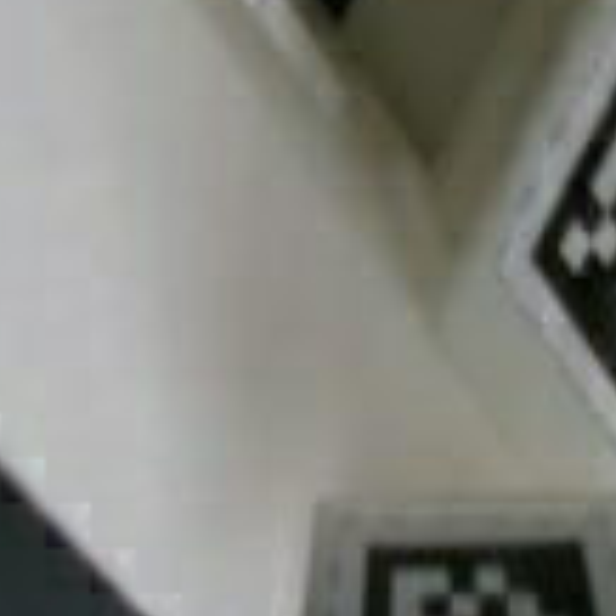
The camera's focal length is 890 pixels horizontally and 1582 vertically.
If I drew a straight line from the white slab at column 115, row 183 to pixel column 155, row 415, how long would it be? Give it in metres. 0.013 m.
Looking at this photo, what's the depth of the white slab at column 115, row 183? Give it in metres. 0.083 m.
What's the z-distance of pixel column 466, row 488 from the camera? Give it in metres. 0.092 m.
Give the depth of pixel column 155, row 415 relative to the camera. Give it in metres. 0.087 m.
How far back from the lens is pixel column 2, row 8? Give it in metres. 0.079 m.
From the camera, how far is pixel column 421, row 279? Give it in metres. 0.090 m.
